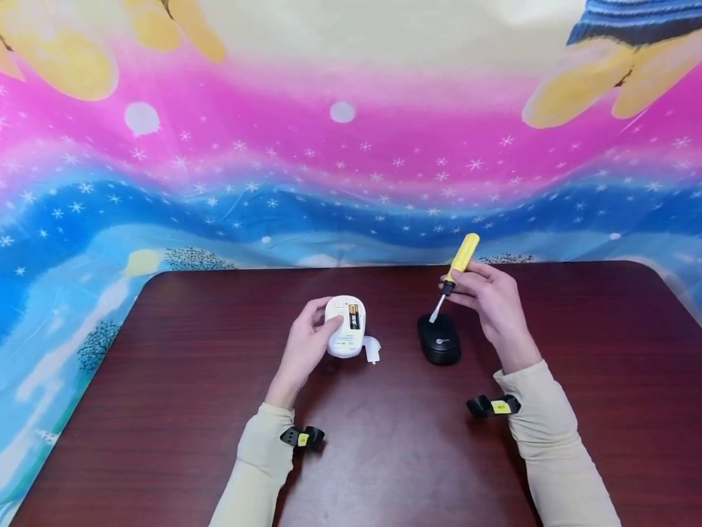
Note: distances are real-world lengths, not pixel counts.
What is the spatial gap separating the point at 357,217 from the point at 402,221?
7.1 centimetres

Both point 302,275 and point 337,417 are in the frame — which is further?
point 302,275

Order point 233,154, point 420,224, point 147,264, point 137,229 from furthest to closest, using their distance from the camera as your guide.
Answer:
point 147,264 > point 137,229 > point 420,224 > point 233,154

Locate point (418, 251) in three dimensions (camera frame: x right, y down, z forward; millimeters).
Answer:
(125, -24, 646)

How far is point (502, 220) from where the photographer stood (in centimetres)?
56.3

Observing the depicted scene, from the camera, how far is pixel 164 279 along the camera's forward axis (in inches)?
27.92

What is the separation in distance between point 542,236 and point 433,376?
352 mm

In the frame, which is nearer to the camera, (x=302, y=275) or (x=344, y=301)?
(x=344, y=301)

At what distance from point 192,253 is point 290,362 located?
1.215 ft

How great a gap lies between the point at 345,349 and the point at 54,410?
0.42m

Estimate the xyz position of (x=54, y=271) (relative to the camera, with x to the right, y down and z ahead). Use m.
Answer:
(-0.428, 0.013, 0.483)

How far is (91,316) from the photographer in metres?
0.54

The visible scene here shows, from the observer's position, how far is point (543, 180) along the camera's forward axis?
46.8 centimetres

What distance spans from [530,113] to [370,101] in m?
0.17

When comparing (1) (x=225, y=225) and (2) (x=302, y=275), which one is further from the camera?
(2) (x=302, y=275)

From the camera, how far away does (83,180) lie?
505 millimetres

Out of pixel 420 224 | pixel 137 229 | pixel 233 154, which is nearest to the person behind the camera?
pixel 233 154

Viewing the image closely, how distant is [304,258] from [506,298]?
1.228 feet

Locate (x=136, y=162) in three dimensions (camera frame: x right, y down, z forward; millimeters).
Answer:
(-275, -145, 432)

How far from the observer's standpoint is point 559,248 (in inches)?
26.27

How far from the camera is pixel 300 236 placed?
2.052ft

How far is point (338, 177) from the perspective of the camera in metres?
0.47

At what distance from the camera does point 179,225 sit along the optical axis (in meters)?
0.58
